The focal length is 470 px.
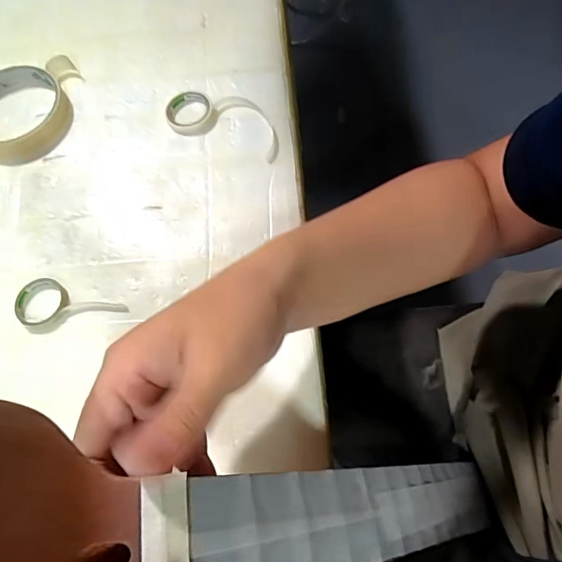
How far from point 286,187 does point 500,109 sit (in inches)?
61.05

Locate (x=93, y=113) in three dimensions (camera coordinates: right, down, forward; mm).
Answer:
(-153, -137, 377)

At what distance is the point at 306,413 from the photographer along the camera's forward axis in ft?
0.922

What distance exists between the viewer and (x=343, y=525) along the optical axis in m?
0.227

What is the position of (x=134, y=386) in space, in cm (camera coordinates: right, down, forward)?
(-5.5, 4.0, 17.7)

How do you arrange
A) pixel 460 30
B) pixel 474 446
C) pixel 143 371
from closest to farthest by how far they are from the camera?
pixel 143 371, pixel 474 446, pixel 460 30

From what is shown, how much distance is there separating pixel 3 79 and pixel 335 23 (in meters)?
1.156

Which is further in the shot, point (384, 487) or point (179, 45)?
point (179, 45)

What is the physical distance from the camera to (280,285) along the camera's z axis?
209 mm

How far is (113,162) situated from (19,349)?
152 millimetres

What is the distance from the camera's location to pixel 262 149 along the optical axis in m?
0.355

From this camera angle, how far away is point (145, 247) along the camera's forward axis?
0.329 metres

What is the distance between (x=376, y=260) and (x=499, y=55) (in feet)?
5.015

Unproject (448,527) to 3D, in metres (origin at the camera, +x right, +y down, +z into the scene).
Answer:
(0.113, 0.166, 0.324)

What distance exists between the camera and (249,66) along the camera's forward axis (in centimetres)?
38.8

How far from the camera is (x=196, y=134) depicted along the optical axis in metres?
0.362

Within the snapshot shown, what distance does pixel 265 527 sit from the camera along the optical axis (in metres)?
0.187

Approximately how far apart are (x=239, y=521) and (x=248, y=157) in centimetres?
25.5

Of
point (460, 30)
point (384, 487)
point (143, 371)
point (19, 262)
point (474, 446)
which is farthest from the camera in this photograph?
point (460, 30)

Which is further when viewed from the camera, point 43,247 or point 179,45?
point 179,45

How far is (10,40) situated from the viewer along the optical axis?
0.417 m

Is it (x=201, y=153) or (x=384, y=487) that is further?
(x=201, y=153)

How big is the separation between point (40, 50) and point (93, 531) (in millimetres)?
423
